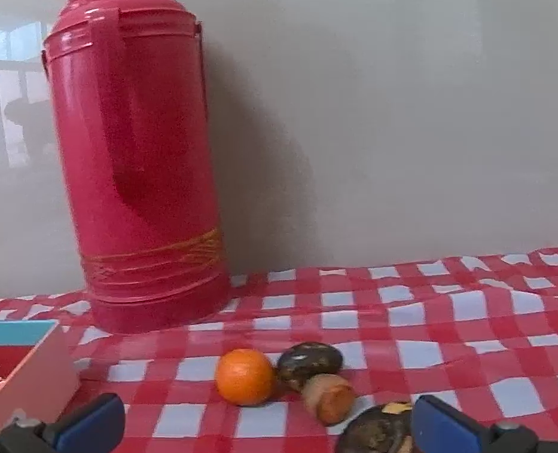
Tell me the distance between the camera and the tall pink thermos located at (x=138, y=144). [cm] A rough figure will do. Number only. 35
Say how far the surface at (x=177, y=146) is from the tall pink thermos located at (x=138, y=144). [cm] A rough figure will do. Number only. 4
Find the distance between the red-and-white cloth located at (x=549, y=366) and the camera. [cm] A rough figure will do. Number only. 27
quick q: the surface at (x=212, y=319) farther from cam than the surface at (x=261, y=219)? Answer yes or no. No
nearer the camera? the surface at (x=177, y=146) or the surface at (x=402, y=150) surface at (x=177, y=146)
